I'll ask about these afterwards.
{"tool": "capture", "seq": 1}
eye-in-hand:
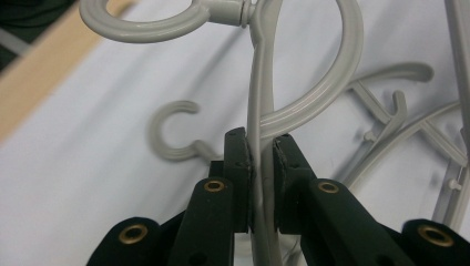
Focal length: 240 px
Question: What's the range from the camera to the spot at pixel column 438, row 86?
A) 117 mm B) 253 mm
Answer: B)

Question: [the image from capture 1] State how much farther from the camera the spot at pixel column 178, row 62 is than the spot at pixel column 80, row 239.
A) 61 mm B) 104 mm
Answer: A)

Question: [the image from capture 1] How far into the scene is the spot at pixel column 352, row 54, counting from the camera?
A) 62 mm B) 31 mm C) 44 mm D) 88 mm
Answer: D)

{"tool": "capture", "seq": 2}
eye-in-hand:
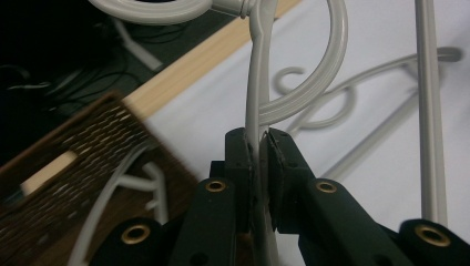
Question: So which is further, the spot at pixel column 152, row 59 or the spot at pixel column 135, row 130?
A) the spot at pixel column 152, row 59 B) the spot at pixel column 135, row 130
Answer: A)

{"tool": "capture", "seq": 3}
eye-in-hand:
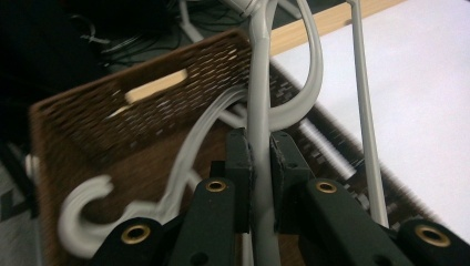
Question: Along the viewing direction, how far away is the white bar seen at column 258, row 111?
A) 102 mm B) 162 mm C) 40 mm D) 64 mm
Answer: A)

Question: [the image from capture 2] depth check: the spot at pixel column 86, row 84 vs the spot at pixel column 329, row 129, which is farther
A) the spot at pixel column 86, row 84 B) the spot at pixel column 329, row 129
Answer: A)

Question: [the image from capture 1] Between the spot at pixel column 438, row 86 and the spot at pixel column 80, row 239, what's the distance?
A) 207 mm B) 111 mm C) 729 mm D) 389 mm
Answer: D)

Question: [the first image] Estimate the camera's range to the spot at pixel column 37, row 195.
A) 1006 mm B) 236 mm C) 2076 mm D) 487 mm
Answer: B)

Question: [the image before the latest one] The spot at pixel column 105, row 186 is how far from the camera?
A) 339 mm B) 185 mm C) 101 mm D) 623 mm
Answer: A)

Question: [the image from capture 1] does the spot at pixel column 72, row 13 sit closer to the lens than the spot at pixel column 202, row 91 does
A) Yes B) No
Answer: B)

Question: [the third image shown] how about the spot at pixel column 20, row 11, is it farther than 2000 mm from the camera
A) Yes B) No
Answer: B)

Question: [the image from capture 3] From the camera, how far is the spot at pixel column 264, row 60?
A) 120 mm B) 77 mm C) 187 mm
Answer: A)

